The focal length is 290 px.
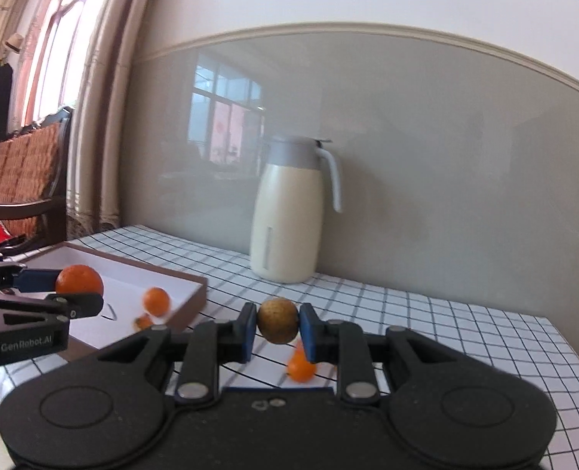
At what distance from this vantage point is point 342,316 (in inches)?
17.41

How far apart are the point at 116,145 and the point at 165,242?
36.9cm

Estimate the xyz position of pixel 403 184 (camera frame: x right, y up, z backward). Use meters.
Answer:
(0.229, 0.102, -0.539)

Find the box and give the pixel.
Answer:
(192, 288)

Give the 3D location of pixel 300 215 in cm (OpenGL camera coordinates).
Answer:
(1.9, 3.5, -51.2)

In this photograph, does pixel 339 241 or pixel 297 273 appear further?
pixel 339 241

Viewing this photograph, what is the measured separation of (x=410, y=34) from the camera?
465mm

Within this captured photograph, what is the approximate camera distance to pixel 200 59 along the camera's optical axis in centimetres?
65.2

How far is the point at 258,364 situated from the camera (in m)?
0.308

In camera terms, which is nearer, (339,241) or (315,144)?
(315,144)

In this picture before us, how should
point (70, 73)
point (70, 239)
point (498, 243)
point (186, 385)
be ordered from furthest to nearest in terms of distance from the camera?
point (70, 73) → point (70, 239) → point (498, 243) → point (186, 385)

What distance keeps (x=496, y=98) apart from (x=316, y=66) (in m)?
0.401

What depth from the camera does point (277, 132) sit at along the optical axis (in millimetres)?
613

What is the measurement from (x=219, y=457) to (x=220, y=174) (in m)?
0.690

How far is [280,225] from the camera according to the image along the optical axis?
0.513 m

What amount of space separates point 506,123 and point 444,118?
0.482 ft

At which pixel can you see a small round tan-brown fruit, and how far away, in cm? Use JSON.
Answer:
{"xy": [277, 321], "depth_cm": 12.9}

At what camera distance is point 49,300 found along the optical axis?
127 mm

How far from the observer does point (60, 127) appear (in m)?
0.741
